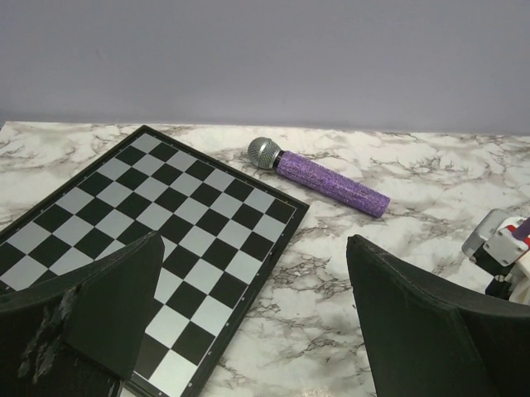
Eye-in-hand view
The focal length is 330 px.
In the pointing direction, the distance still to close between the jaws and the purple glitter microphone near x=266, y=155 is 0.312 metres.
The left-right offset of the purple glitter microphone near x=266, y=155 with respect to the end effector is 0.005 metres right.
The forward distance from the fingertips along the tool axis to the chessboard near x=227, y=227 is 0.182 metres.
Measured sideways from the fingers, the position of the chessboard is 0.049 metres left.
